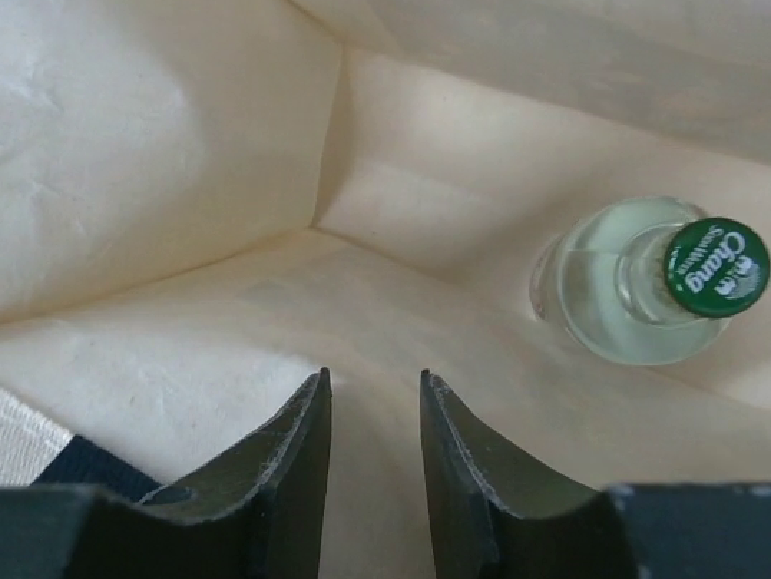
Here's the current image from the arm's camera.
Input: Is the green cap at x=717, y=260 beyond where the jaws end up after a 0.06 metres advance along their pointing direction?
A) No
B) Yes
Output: A
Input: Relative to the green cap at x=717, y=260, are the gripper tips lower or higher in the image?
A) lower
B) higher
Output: A
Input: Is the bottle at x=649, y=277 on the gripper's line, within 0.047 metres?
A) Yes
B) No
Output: B
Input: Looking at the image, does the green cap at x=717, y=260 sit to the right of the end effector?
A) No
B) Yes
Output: B
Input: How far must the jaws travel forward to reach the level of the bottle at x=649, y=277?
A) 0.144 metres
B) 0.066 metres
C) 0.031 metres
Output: C
